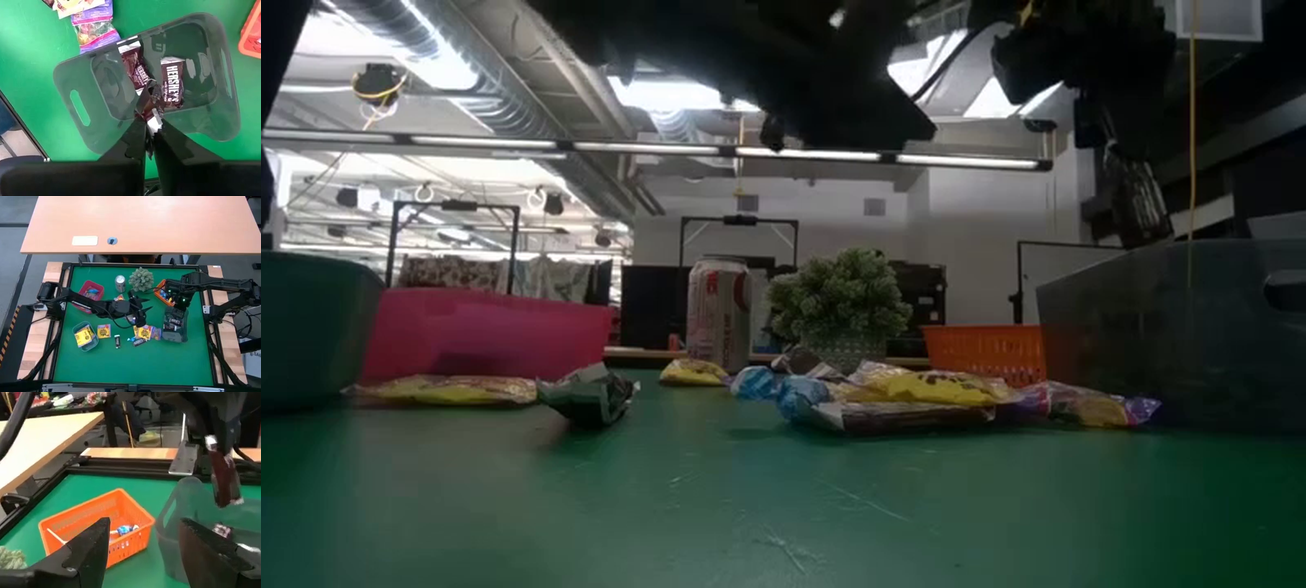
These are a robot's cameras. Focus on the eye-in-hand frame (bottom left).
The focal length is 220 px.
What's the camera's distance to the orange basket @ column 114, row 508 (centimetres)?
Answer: About 39.2 cm
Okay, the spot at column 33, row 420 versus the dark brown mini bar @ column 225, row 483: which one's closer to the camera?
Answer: The dark brown mini bar @ column 225, row 483
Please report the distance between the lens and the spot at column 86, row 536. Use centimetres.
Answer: About 8.0 cm
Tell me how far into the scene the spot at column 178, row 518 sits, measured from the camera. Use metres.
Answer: About 0.351 m
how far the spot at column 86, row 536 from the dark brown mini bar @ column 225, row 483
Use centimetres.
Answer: About 17.5 cm
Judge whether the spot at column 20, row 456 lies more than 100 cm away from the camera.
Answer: Nope
